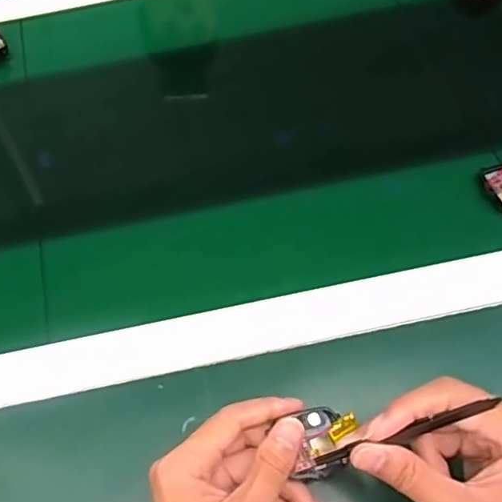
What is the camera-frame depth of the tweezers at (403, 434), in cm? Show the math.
Opposite edges: (316, 463), (501, 402)
Actual size parallel to the image plane ≈ 10.7 cm
Size in pixels = √((501 - 316)² + (463 - 402)²) = 195 px
Focal length ≈ 550 px
Depth = focal length × actual size / size in pixels = 550 × 10.7 / 195 = 30.2 cm
